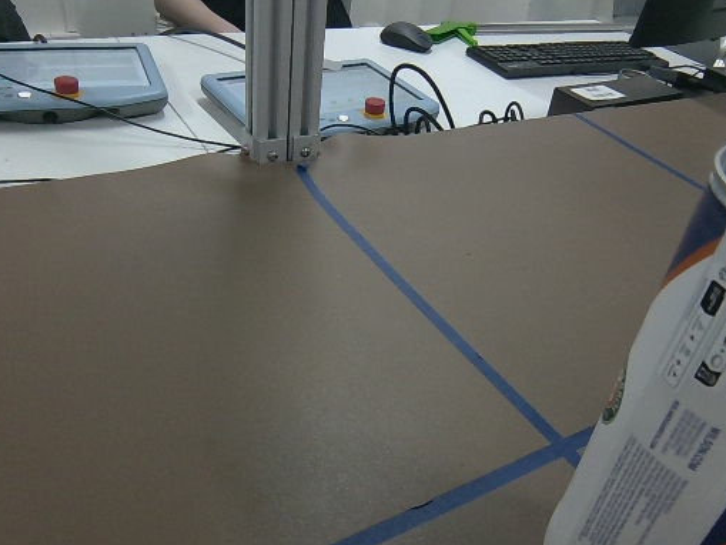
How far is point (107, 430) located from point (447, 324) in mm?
223

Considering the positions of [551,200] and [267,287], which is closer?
[267,287]

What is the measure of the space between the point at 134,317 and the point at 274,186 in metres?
0.201

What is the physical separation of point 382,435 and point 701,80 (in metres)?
1.118

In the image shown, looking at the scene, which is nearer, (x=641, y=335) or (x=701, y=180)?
(x=641, y=335)

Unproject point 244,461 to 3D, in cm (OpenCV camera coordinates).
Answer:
(-6.2, 9.9, 34.5)

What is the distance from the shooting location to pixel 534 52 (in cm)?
133.8

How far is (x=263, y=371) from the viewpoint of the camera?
0.401 meters

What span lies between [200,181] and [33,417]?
0.902ft

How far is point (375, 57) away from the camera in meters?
1.245

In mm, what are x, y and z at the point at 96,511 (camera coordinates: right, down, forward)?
(-126, 113, 314)

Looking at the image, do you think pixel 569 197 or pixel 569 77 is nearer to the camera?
pixel 569 197

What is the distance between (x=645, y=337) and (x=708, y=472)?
0.047 metres

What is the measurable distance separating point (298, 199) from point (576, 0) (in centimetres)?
222.9

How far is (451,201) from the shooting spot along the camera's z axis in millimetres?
601

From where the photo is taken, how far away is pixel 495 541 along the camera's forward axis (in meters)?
0.320

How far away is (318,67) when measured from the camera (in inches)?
23.21

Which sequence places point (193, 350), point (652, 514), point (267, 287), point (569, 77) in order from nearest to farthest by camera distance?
point (652, 514) → point (193, 350) → point (267, 287) → point (569, 77)

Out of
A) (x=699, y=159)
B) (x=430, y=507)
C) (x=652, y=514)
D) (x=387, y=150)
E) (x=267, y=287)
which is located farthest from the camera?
(x=699, y=159)

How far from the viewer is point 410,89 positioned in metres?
1.031

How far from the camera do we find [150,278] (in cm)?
46.4

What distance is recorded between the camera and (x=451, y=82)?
118.1cm

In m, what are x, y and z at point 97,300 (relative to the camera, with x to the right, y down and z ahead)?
(-0.173, 0.018, 0.439)
